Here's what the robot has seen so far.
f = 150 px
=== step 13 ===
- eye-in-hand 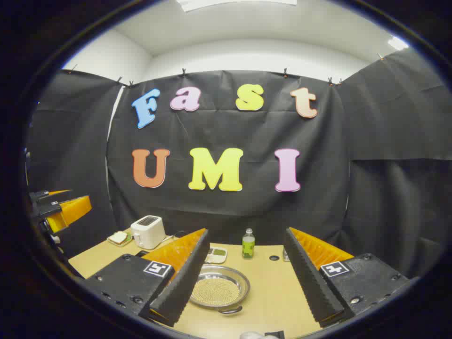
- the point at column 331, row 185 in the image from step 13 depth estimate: 83.7 cm
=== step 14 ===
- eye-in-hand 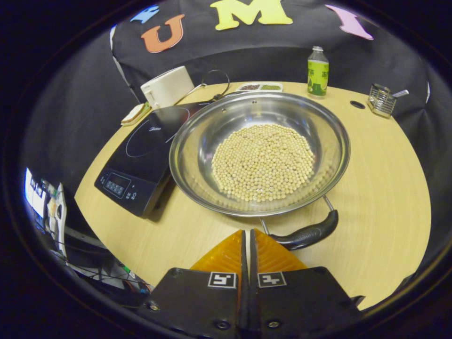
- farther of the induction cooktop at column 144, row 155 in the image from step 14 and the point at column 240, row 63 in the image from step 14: The point at column 240, row 63 in the image from step 14
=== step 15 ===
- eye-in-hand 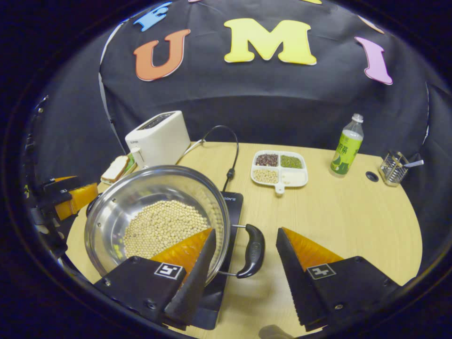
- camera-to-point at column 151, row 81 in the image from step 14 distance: 42.6 cm
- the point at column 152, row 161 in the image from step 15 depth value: 39.8 cm
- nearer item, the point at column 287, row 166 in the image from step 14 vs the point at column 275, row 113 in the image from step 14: The point at column 287, row 166 in the image from step 14
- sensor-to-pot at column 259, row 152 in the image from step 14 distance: 25.6 cm
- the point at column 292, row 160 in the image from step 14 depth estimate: 23.0 cm
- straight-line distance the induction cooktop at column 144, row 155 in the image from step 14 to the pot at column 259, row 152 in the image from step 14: 24.0 cm
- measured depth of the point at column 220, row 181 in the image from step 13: 95.9 cm
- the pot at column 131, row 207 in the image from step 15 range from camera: 26.6 cm
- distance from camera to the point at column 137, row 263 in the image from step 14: 19.5 cm
